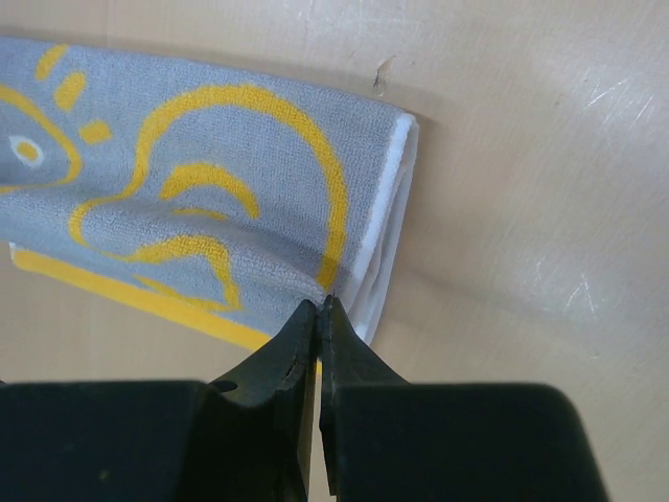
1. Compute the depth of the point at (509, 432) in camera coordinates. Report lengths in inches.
1.2 inches
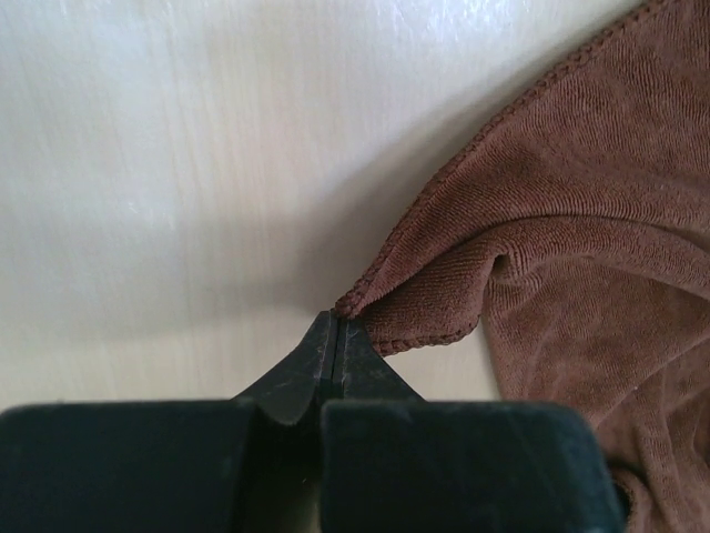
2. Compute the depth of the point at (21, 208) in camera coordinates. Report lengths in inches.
5.1 inches
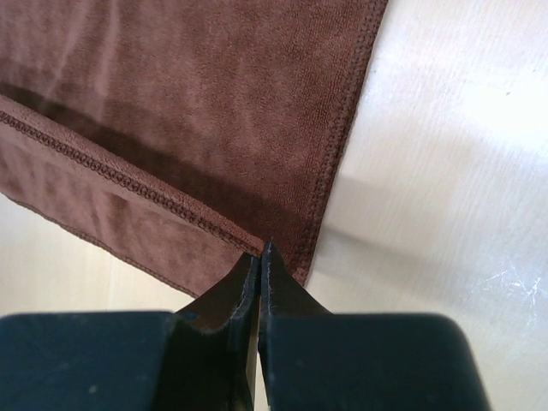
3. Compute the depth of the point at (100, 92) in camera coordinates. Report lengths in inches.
8.5 inches
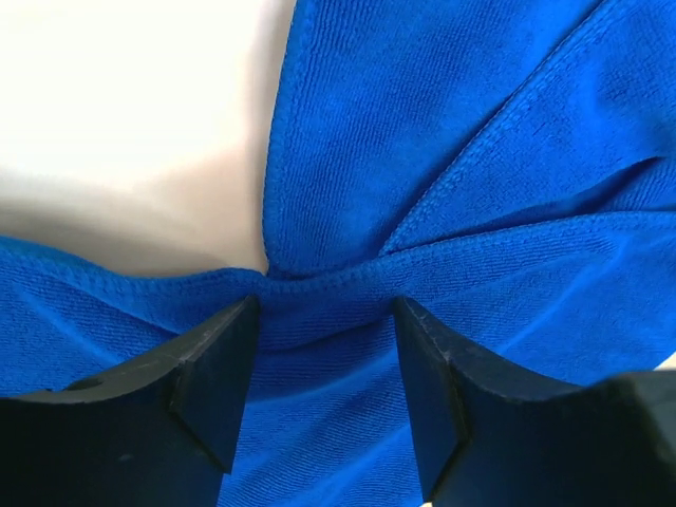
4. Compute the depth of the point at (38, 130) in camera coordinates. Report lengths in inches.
4.5 inches
